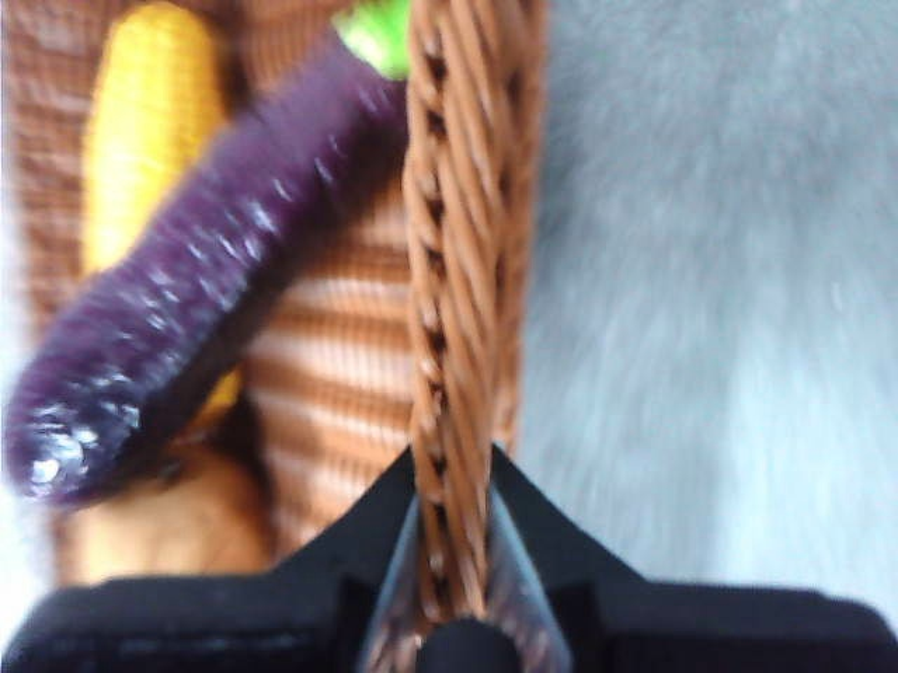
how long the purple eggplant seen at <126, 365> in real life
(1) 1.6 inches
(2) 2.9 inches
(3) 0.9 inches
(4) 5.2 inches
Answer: 4
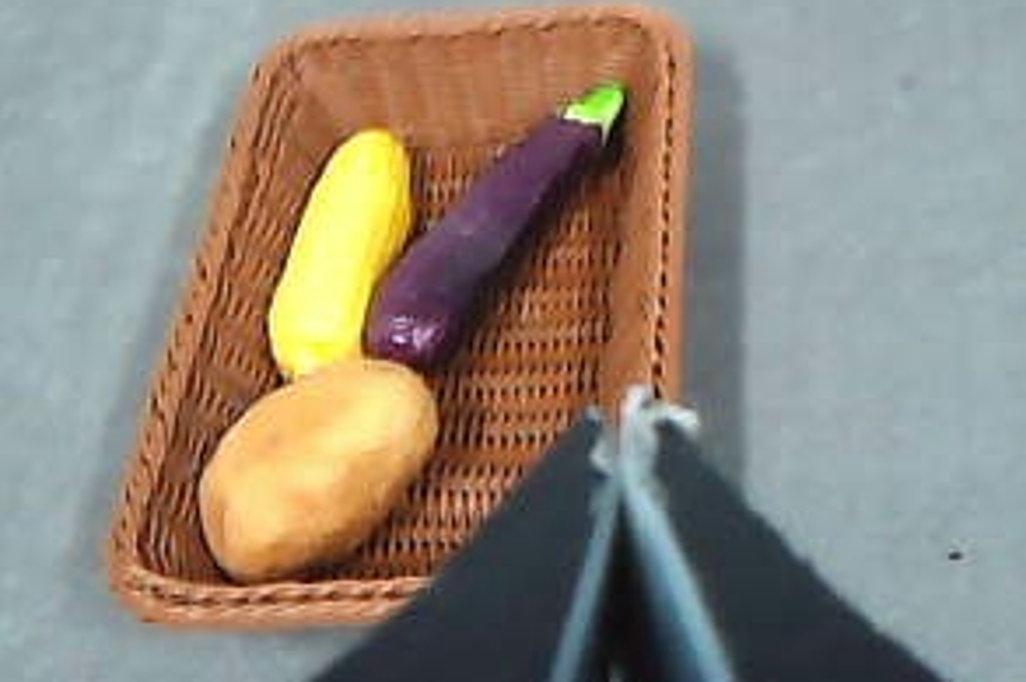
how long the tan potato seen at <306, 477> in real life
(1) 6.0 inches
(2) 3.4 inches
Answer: 2
